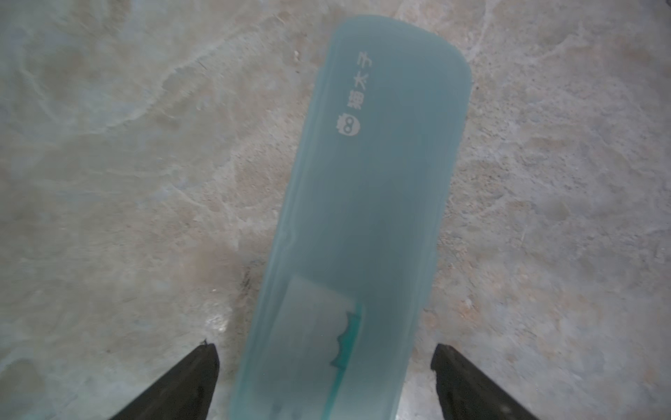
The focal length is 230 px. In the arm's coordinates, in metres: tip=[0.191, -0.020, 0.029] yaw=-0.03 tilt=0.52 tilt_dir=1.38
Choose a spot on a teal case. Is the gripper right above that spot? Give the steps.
Teal case: pixel (315, 350)
Where the gripper would land: (325, 343)
Offset right in the image ≈ -0.004 m
Offset up in the image ≈ -0.003 m
Image right, in the arm's axes = (cos(yaw), sin(yaw)) = (cos(-0.03), sin(-0.03)) = (1.000, -0.030)
Image up, in the arm's axes = (-sin(yaw), cos(yaw)) = (0.030, 1.000)
Move = offset right × image right + offset up × image up = -0.004 × (1.000, -0.030) + (-0.003) × (0.030, 1.000) = (-0.004, -0.003) m
Goal = tip + move = (0.191, -0.020) + (-0.004, -0.003) = (0.187, -0.023) m
Distance to move = √((-0.004)² + (-0.003)²) = 0.005 m
Lined up (within 0.02 m)? 0.005 < 0.02, so yes
